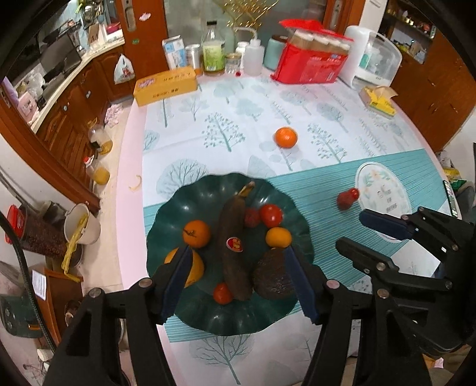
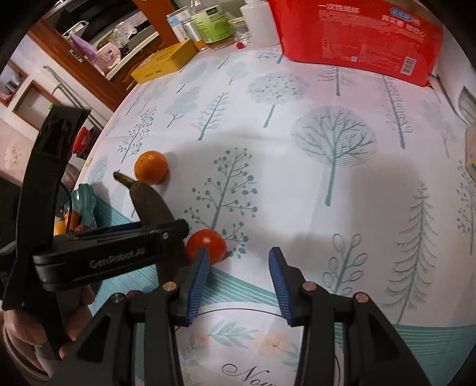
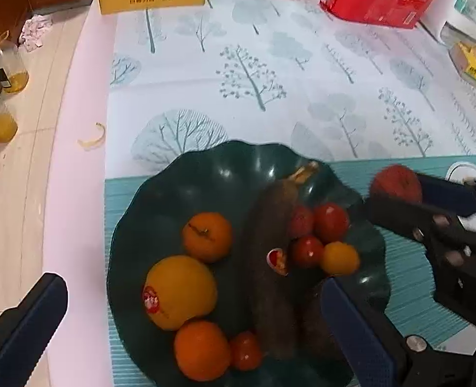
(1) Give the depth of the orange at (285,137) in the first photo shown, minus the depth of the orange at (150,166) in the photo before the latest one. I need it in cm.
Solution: 13.6
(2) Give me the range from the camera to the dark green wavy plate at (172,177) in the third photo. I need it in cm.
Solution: 25.8
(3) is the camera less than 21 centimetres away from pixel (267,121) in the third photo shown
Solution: No
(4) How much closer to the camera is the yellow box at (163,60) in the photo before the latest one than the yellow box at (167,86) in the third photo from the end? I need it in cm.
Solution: 9.8
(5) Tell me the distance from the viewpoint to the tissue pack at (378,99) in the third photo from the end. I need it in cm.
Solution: 43.1
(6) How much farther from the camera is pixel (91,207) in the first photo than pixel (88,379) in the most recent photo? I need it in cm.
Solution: 78.7
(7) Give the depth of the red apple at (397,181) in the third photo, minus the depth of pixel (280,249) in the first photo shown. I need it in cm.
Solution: -8.5
